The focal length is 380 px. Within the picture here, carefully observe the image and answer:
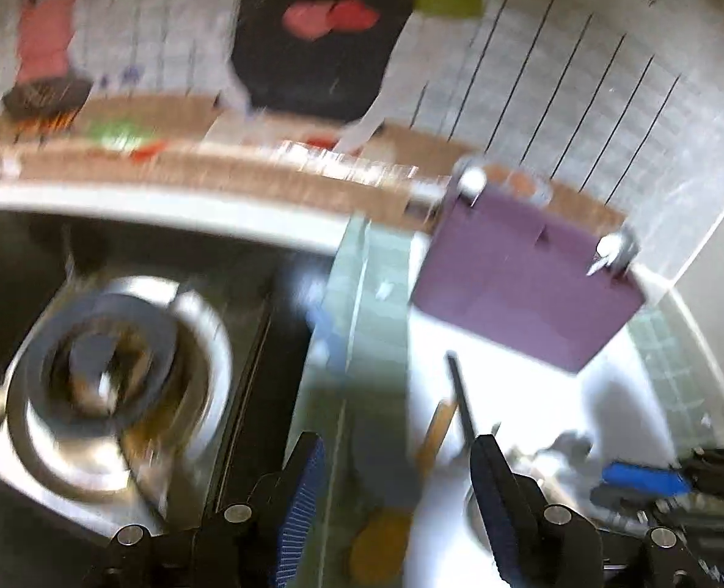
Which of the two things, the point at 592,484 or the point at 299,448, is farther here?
the point at 592,484

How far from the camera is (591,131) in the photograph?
1.034 ft

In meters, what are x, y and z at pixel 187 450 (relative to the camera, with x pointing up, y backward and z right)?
(-0.087, -0.189, -0.104)

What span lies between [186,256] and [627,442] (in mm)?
437

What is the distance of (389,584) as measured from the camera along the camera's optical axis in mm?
159

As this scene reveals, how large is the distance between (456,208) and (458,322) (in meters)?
0.102

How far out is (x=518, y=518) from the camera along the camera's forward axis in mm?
67

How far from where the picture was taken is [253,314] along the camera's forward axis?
270 millimetres

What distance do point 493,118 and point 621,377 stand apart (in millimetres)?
301

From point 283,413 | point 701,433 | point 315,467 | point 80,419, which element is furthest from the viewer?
point 701,433

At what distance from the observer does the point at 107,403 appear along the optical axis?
175mm

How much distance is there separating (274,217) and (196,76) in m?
0.186

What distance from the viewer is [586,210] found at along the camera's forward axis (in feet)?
1.233

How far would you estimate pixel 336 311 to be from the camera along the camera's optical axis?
0.283 metres

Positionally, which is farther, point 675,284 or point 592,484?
point 675,284

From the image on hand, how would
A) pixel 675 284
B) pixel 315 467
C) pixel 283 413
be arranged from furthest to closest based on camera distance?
1. pixel 675 284
2. pixel 283 413
3. pixel 315 467

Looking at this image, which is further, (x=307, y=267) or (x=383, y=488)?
(x=307, y=267)

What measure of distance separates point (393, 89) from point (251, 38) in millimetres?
152

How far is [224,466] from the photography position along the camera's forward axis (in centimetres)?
18.8

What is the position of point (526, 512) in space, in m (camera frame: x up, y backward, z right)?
(-0.049, -0.068, 0.037)

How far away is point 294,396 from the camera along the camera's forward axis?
234mm

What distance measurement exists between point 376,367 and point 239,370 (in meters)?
0.097

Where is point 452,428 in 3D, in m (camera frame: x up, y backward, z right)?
(-0.094, -0.245, 0.063)
